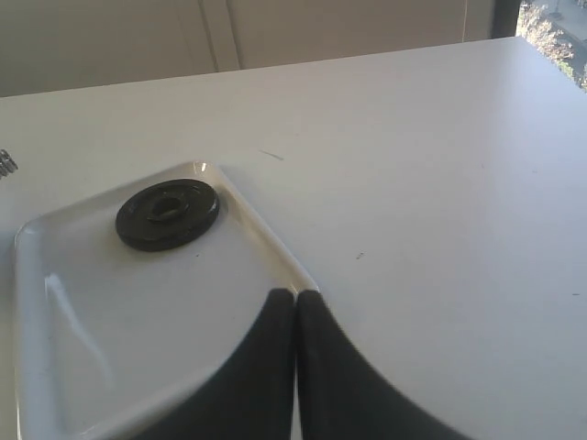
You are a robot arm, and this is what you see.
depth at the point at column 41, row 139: 60.5 cm.
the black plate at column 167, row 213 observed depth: 41.9 cm.
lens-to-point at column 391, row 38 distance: 92.4 cm.
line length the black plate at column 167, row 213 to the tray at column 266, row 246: 10.5 cm.
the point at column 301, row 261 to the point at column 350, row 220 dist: 6.1 cm.
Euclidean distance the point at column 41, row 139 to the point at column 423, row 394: 56.5 cm.
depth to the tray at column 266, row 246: 38.0 cm.
